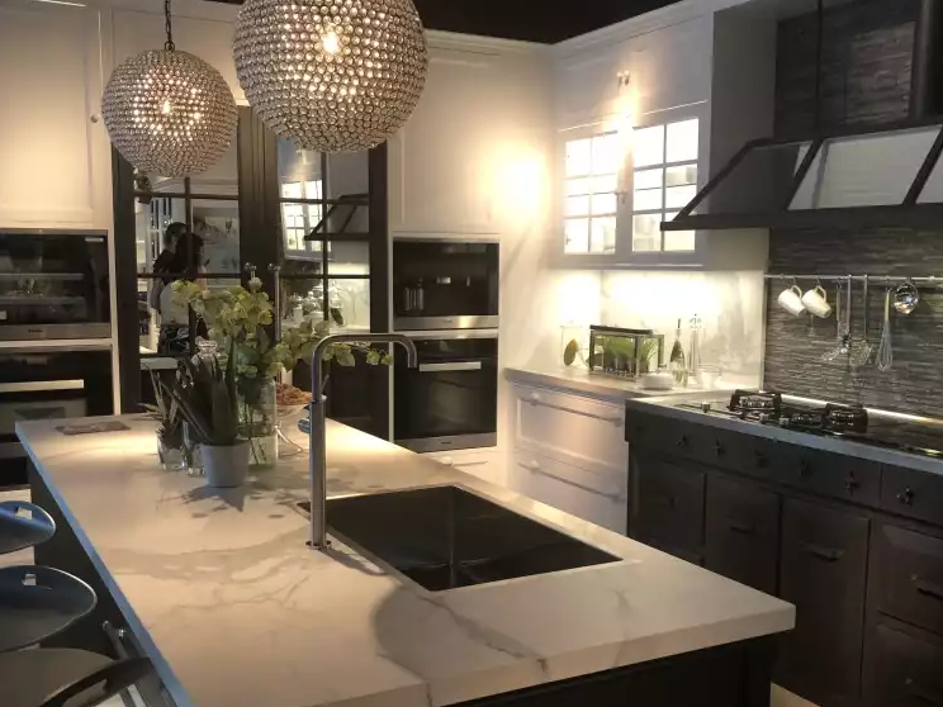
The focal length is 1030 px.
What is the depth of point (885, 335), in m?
3.885
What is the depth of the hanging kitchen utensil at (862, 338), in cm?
399.6
